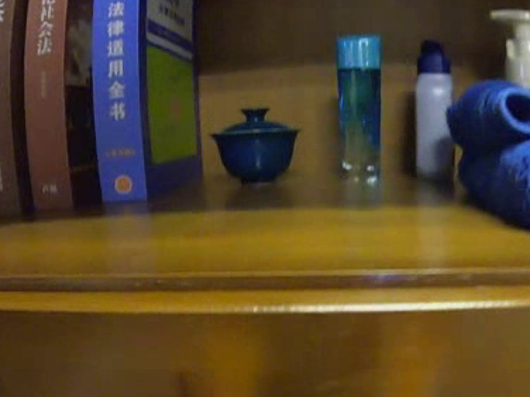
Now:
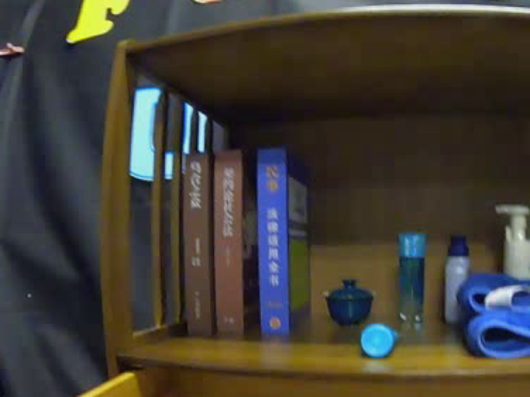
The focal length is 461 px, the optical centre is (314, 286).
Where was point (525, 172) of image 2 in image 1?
out of view
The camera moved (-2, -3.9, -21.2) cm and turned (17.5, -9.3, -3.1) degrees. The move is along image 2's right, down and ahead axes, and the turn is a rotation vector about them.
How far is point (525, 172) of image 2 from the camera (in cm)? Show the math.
Match in image 1: out of view, so can't triangulate
Estimated depth ≈ 64.8 cm
